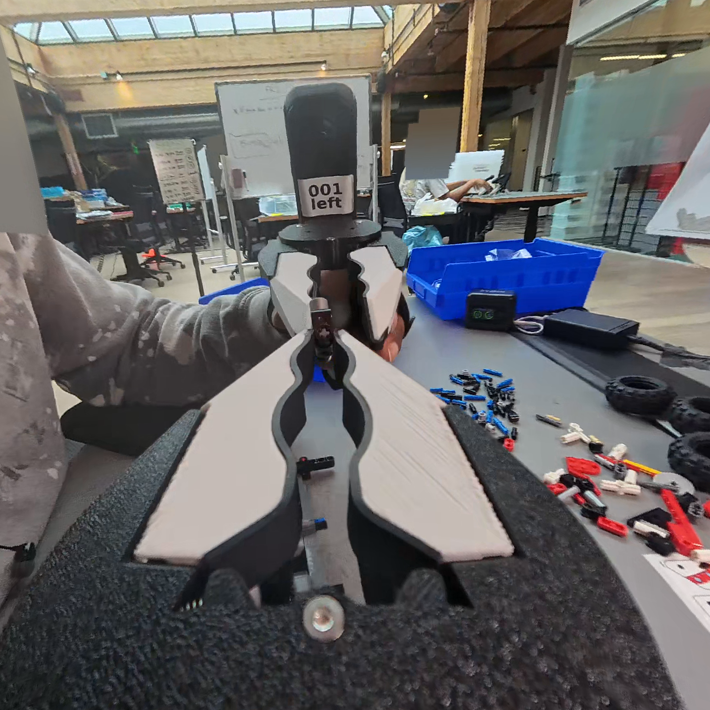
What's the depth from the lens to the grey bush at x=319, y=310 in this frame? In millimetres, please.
133 millimetres.
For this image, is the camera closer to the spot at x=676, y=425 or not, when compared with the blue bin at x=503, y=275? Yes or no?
Yes.
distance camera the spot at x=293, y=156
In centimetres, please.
26.1 centimetres from the camera.
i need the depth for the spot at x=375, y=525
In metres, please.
Estimated at 0.068 metres.
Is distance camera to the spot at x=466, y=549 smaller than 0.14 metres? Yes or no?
Yes.
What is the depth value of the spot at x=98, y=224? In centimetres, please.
It's about 421.3 centimetres away.
